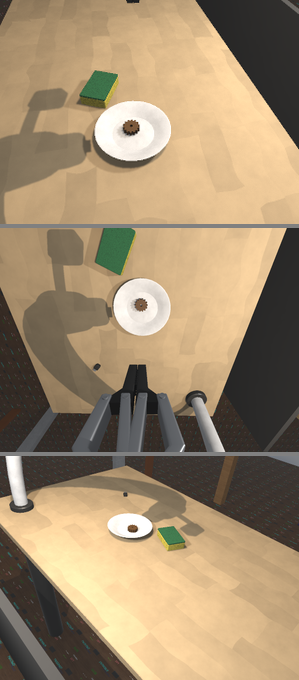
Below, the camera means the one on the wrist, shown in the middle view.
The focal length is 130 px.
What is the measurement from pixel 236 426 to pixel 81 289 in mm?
2855

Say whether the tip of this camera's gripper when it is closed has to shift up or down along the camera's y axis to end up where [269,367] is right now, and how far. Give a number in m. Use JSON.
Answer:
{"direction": "down", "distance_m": 0.077}

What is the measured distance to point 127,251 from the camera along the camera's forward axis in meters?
0.32

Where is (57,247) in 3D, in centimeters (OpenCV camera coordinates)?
(-24.5, -24.5, 34.4)

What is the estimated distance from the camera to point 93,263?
361 mm

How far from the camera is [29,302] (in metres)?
0.41

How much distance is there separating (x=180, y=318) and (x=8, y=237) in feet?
1.68

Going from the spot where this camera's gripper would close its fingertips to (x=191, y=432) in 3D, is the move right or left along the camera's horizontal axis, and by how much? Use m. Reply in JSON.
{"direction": "right", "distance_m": 0.724}

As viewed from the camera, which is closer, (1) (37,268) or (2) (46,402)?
(1) (37,268)

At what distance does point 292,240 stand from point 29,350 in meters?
1.01

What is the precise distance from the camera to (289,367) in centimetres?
44.7

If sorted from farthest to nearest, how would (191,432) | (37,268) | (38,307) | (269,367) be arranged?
(191,432), (269,367), (38,307), (37,268)

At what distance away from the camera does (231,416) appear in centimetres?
201.9

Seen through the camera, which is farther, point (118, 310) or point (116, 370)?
point (116, 370)

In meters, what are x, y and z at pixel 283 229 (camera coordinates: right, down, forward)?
(0.341, -0.282, 0.331)

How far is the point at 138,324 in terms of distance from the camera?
431 millimetres

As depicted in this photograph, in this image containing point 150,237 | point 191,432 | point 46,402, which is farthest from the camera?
point 191,432

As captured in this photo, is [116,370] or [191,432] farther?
[191,432]

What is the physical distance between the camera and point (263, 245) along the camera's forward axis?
344 millimetres

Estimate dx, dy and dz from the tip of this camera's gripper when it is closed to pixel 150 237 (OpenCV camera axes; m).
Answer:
(0.014, -0.296, 0.198)

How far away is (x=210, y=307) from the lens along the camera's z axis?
41.4 centimetres

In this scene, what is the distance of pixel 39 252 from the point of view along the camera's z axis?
1.141ft

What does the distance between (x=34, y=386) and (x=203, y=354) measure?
2212 mm

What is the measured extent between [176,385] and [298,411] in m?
0.40

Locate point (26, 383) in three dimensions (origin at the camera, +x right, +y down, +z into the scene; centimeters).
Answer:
(-161.5, 58.1, 170.9)

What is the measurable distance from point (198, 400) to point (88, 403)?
49.5cm

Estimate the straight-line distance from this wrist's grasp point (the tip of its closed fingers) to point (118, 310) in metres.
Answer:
0.30
